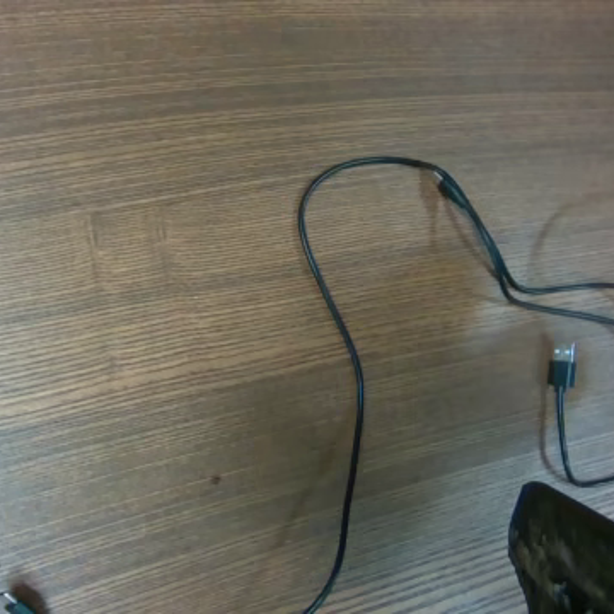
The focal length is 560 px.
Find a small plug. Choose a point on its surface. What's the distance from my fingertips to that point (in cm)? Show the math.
Where the fingertips would meet: pixel (249, 504), depth ≈ 9.5 cm
Small plug: pixel (563, 364), depth ≈ 35.5 cm
Forward = object depth - fingertip depth = 35.5 - 9.5 = 26.0 cm
Right of the fingertips ≈ 20.0 cm
Down from the fingertips ≈ 0.2 cm
Straight-line distance = √(forward² + right² + down²) = √(26.0² + 20.0² + 0.2²) = 32.8 cm
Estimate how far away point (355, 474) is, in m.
0.314
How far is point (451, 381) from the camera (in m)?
0.337
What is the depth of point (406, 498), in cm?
32.1
